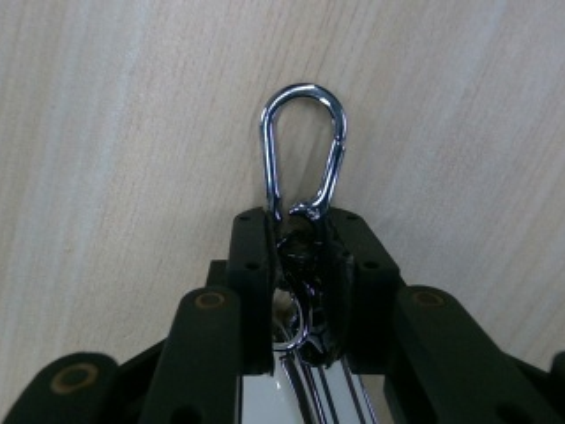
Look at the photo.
I want to know how far the spot at pixel <16, 272> is from the spot at pixel <398, 159>. Measure in centimetres. No need to be exact. Digits only.
Answer: 11
how far away is the spot at pixel <272, 196> from the spot at pixel <486, 110>
Measure in centimetres. No need to be exact. Digits only.
Answer: 6
From where the camera sits, does the spot at pixel <272, 196> lie nearer than the spot at pixel <456, 320>? True or false?
Answer: false
I want to know how far the spot at pixel <16, 272> is from the camera. Measure in centimetres. No need to be exact. Digits only.
Answer: 11
From the camera's point of view, is the spot at pixel <486, 110> more than 6 centimetres away? True or false?
Answer: true
